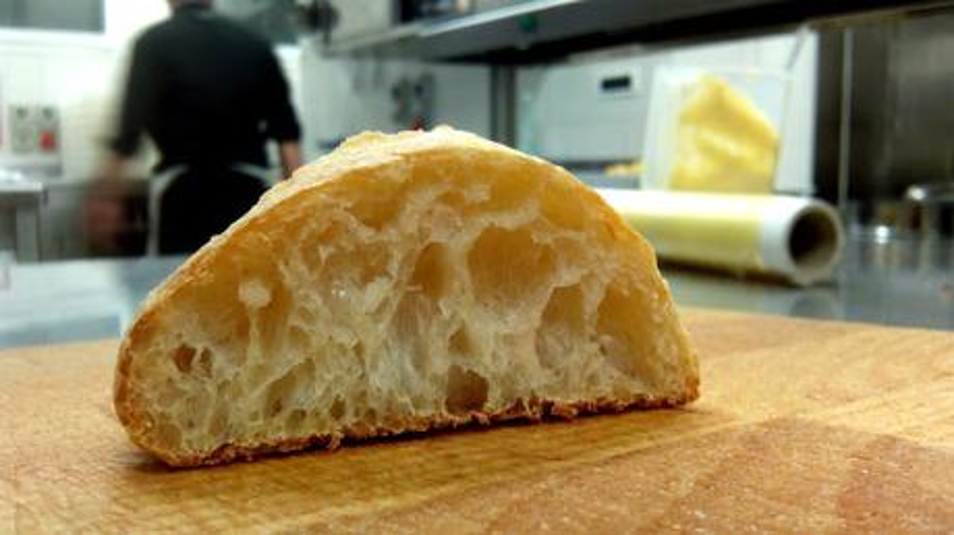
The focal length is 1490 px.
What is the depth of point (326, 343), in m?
0.326
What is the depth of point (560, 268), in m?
0.344
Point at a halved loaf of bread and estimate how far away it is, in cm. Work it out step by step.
Position in the image: (401, 307)
Opposite edges: (119, 357), (654, 270)
Size in the image = sqrt((654 - 119)^2 + (357 - 270)^2) = 542 px
Real size: about 12.0 cm
Distance = focal length * real size / size in the image = 1490 * 12.0 / 542 = 33.0 cm
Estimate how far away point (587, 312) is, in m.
0.347
